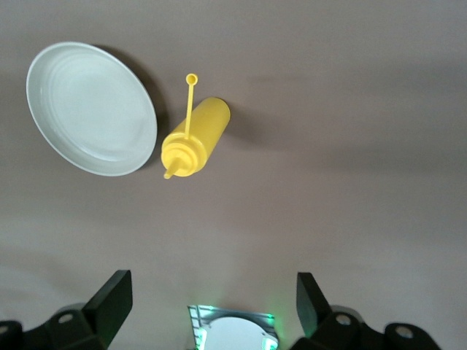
Horizontally speaking, is the bottle @ x=188, y=146 right of the tool tip? no
In camera terms, does the TCP go up or down to point at the bottle @ x=188, y=146? up
What's the forward offset of the bottle @ x=188, y=146 from the fingertips along the tool axis, in centimetres? around 12.3 centimeters
